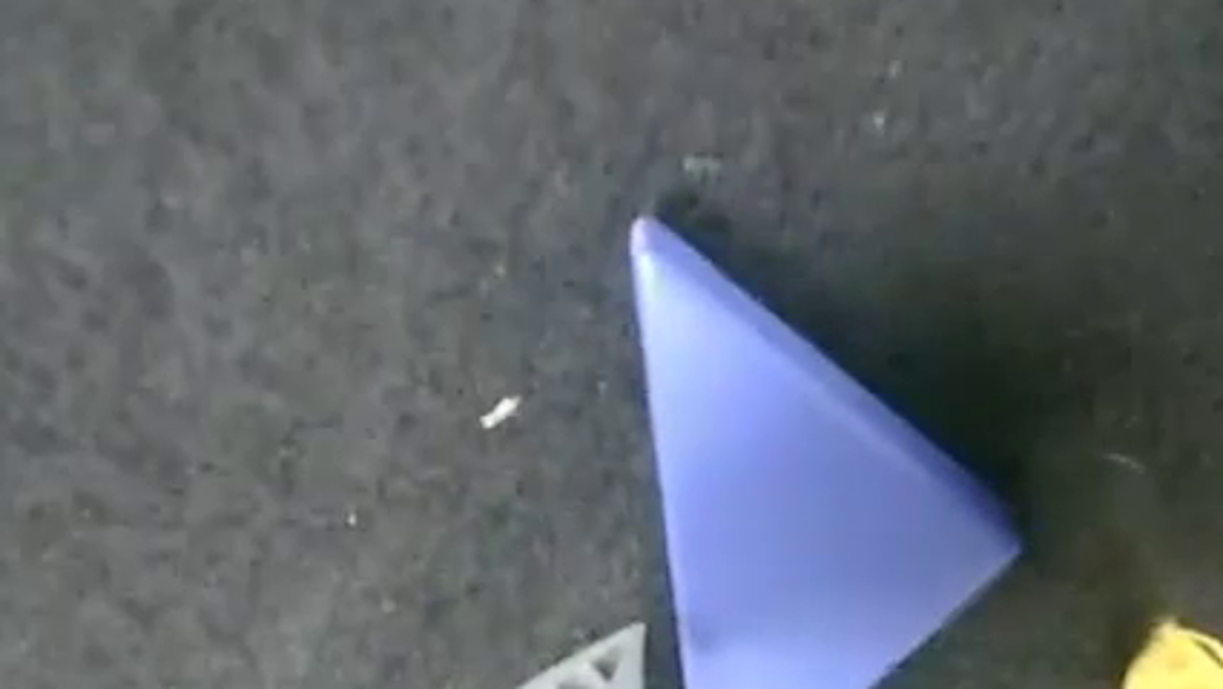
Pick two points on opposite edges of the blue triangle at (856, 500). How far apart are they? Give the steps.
True size ≈ 3.2 cm
Edge pixels: (663, 523), (985, 485)
Size in the image = √((985 - 663)² + (523 - 485)²) = 324 px
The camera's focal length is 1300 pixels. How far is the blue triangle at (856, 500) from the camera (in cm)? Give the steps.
Depth = focal length · true size / size in the image = 1300 · 3.2 / 324 = 12.8 cm
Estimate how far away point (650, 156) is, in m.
0.110
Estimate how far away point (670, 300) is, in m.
0.114
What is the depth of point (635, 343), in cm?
11.8
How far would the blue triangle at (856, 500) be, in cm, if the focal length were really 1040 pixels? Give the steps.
Depth = focal length · true size / size in the image = 1040 · 3.2 / 324 = 10.3 cm
